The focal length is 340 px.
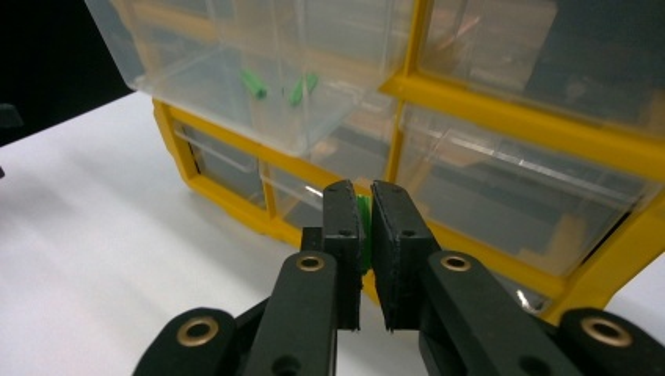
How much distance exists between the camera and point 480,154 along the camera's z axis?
0.179m

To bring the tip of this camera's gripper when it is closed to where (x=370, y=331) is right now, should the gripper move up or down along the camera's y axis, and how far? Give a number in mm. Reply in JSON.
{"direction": "down", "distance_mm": 115}

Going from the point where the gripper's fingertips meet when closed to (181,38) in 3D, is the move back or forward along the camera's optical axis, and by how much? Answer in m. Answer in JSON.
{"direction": "forward", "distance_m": 0.018}

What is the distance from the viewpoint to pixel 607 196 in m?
0.151

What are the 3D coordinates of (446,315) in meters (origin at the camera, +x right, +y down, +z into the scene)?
(0.021, 0.023, 0.061)

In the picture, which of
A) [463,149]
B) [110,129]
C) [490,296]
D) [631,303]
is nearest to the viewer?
[490,296]

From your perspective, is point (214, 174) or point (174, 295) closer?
point (174, 295)

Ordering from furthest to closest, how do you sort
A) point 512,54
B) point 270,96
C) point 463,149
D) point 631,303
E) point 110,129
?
point 110,129
point 631,303
point 463,149
point 512,54
point 270,96

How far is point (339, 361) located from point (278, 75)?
0.243 metres

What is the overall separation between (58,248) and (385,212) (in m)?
0.405

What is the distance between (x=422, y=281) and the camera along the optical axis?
0.075m

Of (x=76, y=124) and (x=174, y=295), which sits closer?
(x=174, y=295)

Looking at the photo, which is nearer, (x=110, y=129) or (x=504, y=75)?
(x=504, y=75)

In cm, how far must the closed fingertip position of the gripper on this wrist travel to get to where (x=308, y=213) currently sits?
20.8

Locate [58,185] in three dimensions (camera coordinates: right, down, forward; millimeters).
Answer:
(-343, -4, 425)

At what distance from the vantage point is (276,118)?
125 millimetres

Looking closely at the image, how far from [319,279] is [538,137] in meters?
0.137

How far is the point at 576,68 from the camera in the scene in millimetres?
139

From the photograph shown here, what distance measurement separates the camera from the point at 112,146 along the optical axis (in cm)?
48.5

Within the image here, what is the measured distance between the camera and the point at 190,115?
0.323 meters

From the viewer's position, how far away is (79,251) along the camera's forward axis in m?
0.353

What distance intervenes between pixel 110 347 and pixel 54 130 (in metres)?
0.397

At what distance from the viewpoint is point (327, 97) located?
0.130m

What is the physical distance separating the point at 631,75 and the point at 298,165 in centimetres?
20.2

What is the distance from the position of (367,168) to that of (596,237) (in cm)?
13.2

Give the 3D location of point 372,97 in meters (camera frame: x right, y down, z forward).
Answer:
(0.024, -0.053, 0.196)

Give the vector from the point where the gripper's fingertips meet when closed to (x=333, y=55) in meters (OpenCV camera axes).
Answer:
(-0.008, -0.057, 0.012)
